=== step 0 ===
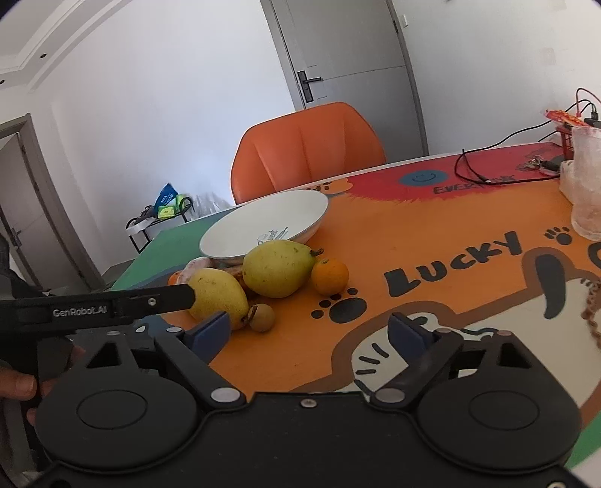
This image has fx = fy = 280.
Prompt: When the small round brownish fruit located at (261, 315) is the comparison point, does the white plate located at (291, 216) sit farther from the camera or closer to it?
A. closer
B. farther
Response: B

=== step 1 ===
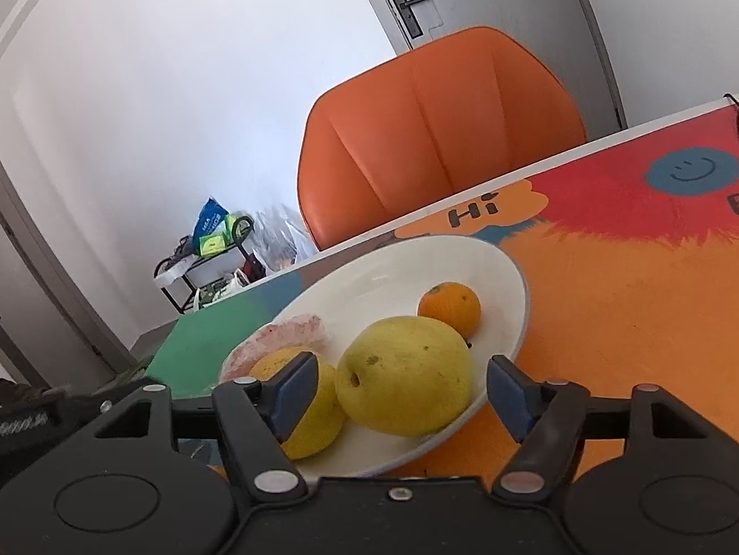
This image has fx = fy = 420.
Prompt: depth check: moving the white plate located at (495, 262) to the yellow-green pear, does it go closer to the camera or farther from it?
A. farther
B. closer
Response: B

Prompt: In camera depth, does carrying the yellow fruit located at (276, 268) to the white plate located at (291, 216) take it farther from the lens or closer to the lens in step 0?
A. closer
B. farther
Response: B

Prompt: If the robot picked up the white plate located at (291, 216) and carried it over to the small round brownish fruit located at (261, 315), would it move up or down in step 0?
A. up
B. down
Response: B

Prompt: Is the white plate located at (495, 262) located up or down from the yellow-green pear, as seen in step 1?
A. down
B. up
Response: B

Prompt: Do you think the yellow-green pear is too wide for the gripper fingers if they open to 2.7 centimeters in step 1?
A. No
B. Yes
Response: B

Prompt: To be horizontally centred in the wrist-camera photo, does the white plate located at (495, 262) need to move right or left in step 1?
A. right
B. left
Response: B

